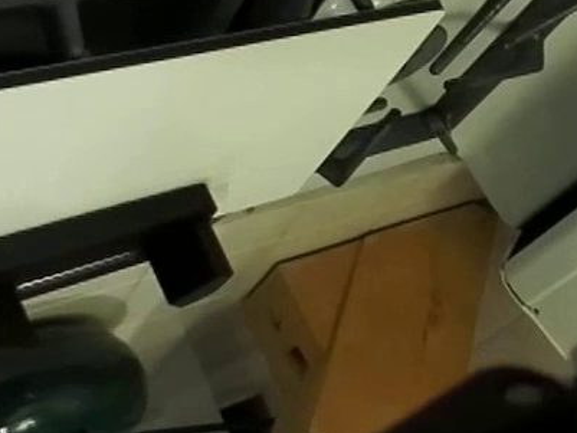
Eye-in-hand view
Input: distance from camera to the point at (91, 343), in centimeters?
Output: 79.6 cm
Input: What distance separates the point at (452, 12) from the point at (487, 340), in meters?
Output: 0.504 m
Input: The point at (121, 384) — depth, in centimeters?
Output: 80.5 cm
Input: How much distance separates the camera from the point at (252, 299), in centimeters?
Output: 97.4 cm
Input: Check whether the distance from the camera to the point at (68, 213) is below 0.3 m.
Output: no
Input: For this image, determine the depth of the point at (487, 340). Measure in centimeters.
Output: 100.1 cm
